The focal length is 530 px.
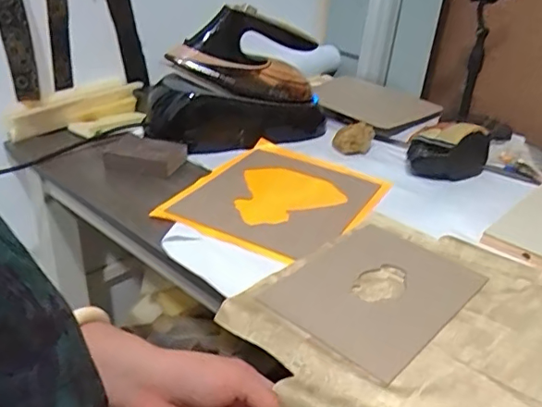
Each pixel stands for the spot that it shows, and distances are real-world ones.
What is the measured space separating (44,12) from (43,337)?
2.218 feet

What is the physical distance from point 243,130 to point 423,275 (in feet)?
1.138

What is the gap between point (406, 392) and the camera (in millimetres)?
423

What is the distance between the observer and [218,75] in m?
0.773

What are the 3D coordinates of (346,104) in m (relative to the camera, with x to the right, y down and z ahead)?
(0.143, -0.187, 1.004)

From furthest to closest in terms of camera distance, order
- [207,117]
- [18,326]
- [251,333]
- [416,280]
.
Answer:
[207,117], [416,280], [251,333], [18,326]

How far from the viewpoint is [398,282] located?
54.6 centimetres

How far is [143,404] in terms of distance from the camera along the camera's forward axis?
0.389 meters

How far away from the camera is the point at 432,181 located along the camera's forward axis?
0.724m

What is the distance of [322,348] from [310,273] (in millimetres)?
108

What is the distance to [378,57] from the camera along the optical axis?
0.993 metres

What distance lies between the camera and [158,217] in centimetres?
62.9

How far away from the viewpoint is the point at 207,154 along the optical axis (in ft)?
2.538

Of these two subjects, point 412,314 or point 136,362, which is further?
point 412,314

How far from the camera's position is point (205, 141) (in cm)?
81.9

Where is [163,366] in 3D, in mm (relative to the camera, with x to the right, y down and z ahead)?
(-81, 122, 396)

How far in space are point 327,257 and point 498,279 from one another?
17.9cm

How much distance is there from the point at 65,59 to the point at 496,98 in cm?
73.2

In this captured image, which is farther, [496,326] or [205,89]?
[205,89]

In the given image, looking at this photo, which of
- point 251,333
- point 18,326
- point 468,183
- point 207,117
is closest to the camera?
point 18,326

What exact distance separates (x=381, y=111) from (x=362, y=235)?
0.405 m

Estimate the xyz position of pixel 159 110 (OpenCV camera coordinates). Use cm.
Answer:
(-17.6, -14.7, 83.7)

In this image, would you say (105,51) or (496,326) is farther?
(105,51)
